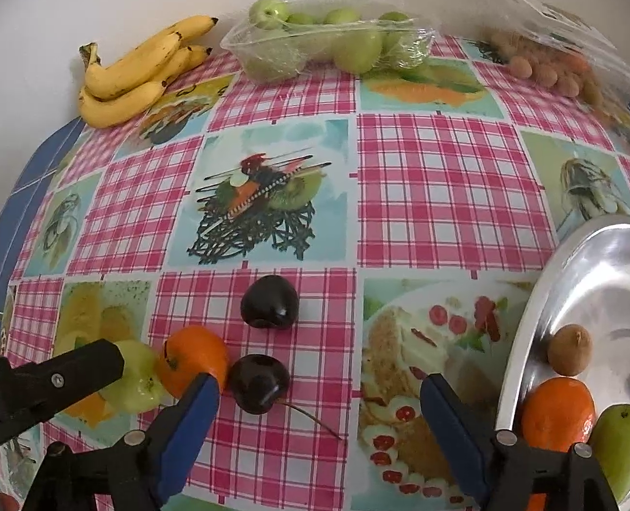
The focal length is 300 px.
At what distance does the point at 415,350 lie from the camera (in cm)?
12.5

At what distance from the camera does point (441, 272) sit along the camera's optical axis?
139 millimetres

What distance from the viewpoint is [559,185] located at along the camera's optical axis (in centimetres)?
14.9

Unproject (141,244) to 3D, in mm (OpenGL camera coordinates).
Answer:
(-122, 11, -186)

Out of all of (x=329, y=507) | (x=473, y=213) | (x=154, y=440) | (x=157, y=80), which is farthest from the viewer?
(x=157, y=80)

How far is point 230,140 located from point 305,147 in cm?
6.3

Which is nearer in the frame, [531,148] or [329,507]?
[329,507]

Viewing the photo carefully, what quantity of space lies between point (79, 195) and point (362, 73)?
30.1 centimetres

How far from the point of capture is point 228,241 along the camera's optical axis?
0.171 metres

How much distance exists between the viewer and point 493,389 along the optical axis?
10.9 cm

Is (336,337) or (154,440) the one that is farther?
(336,337)

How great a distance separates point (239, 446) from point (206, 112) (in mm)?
264

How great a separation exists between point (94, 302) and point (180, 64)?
11.32 inches

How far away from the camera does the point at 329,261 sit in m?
0.153

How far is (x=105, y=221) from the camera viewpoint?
8.29 inches

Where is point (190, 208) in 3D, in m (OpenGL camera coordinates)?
(-0.084, 0.034, -0.190)

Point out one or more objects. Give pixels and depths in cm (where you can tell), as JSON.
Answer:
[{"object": "silver plate", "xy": [611, 255]}, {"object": "green fruit", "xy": [136, 377], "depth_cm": 11.0}, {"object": "stemmed dark plum", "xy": [259, 384], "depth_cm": 11.5}, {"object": "brown kiwi", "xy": [570, 350], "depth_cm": 9.0}]

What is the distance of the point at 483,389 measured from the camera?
0.362ft
